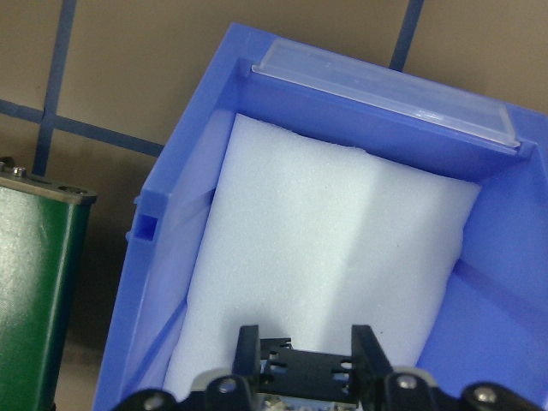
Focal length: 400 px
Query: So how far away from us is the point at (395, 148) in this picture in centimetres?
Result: 25.8 centimeters
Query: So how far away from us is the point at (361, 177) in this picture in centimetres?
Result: 26.8 centimeters
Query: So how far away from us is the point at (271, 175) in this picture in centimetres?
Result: 26.8 centimeters
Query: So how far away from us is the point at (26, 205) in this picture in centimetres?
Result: 23.2 centimeters
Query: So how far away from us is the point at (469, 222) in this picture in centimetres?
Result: 26.9 centimeters
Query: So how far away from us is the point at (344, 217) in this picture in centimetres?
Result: 27.3 centimeters
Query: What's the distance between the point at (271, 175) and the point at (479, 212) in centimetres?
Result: 14.0 centimeters
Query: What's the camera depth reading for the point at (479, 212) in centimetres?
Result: 26.0 centimeters
